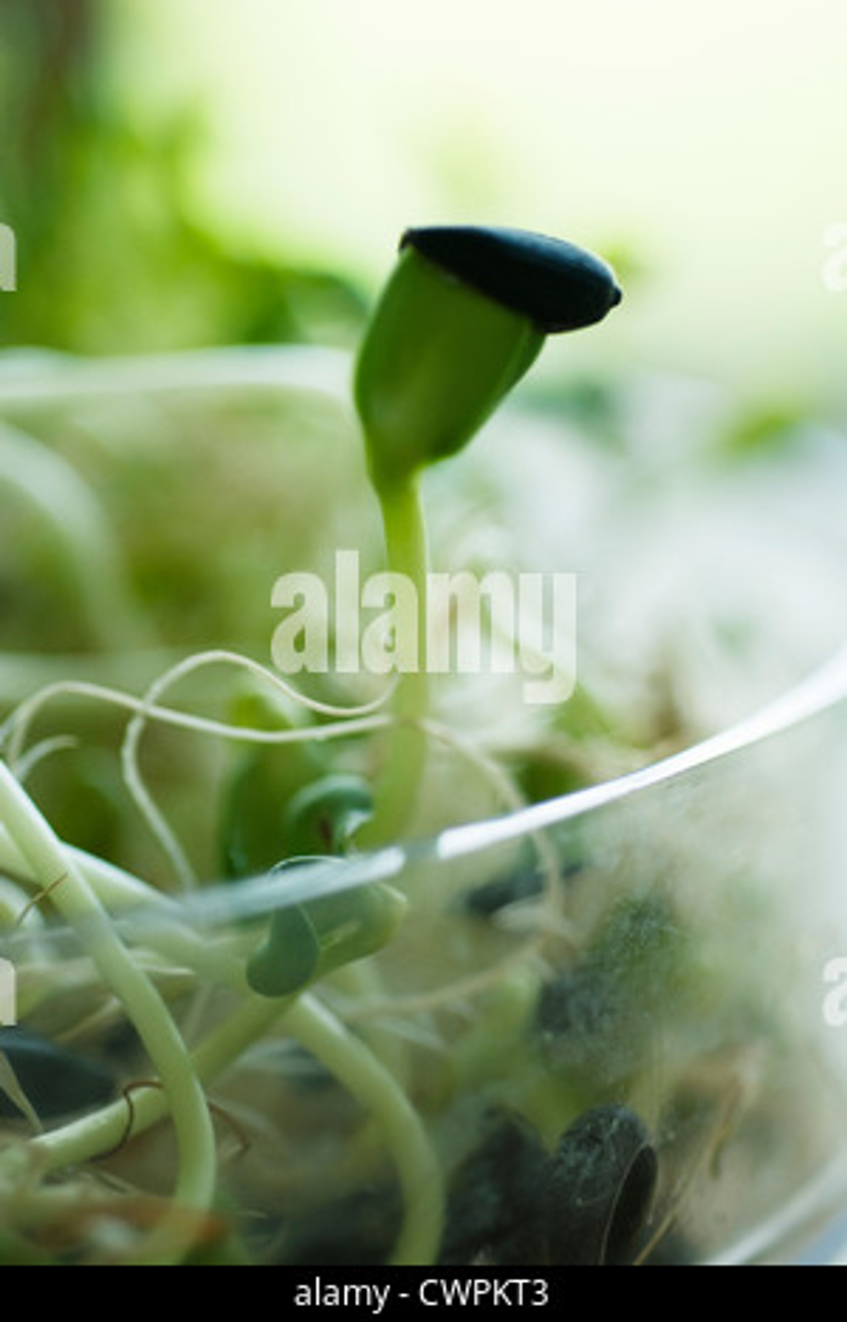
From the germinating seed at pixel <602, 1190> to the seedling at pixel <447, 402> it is 39 mm.
